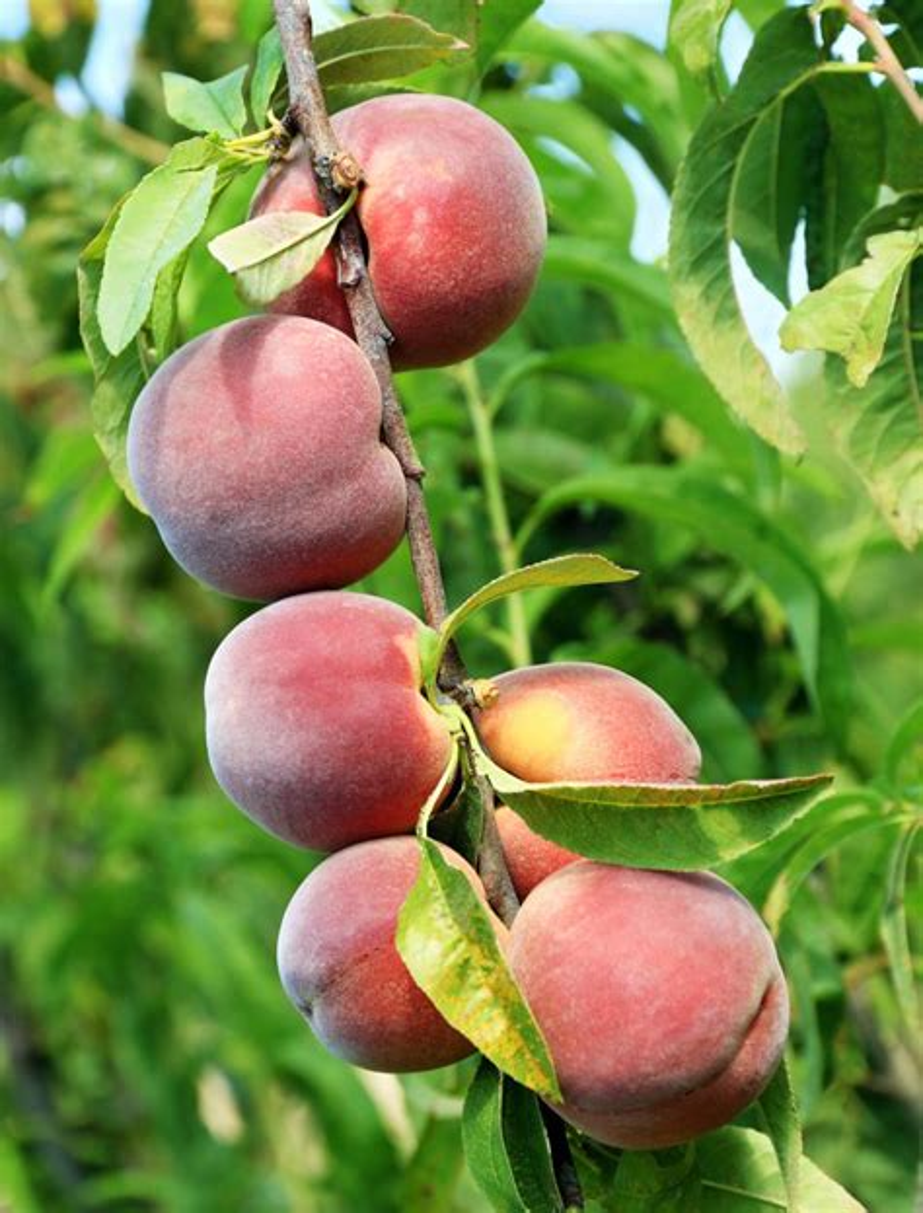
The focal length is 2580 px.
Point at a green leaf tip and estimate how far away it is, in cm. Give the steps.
Pixel: (470, 972)
Opposite edges: (419, 840), (550, 1099)
Size in the image = √((550 − 419)² + (1099 − 840)²) = 290 px
Physical size ≈ 6.4 cm
Distance = focal length × physical size ÷ size in the image = 2580 × 6.4 ÷ 290 = 56.9 cm
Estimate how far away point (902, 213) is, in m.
0.737
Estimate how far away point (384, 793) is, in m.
0.599
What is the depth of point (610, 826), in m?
0.583
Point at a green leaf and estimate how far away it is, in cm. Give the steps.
Pixel: (717, 230)
Opposite edges: (725, 398), (772, 20)
Size in the image = √((772 − 725)² + (398 − 20)²) = 381 px
Physical size ≈ 10.9 cm
Distance = focal length × physical size ÷ size in the image = 2580 × 10.9 ÷ 381 = 73.8 cm
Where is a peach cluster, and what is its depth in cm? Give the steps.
Pixel: (355, 664)
Opposite edges: (269, 174), (604, 1139)
Size in the image = √((604 − 269)² + (1139 − 174)²) = 1021 px
Physical size ≈ 24.0 cm
Distance = focal length × physical size ÷ size in the image = 2580 × 24.0 ÷ 1021 = 60.6 cm
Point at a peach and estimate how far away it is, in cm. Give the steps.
Pixel: (429, 226)
Opposite edges: (382, 98), (472, 351)
Size in the image = √((472 − 382)² + (351 − 98)²) = 269 px
Physical size ≈ 6.7 cm
Distance = focal length × physical size ÷ size in the image = 2580 × 6.7 ÷ 269 = 64.3 cm
